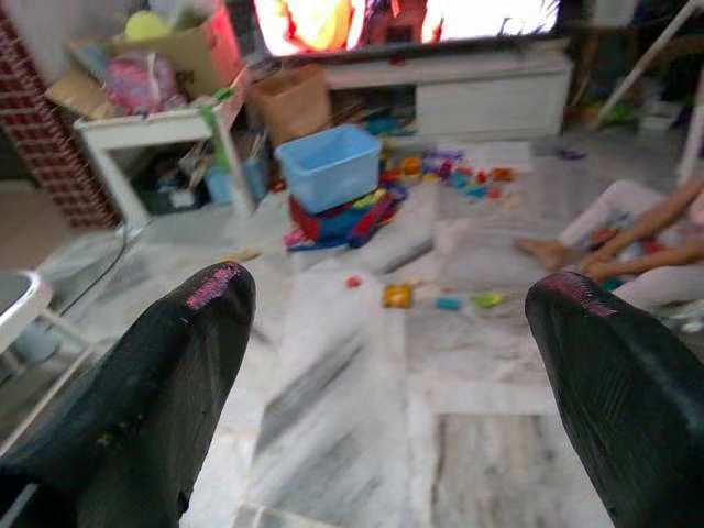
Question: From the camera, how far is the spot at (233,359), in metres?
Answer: About 0.089 m.

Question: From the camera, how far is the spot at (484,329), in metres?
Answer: About 1.138 m.

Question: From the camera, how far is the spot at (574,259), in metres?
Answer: About 1.230 m.

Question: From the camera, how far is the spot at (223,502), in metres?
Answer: About 0.900 m.

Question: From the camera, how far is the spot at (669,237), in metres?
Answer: About 0.986 m.

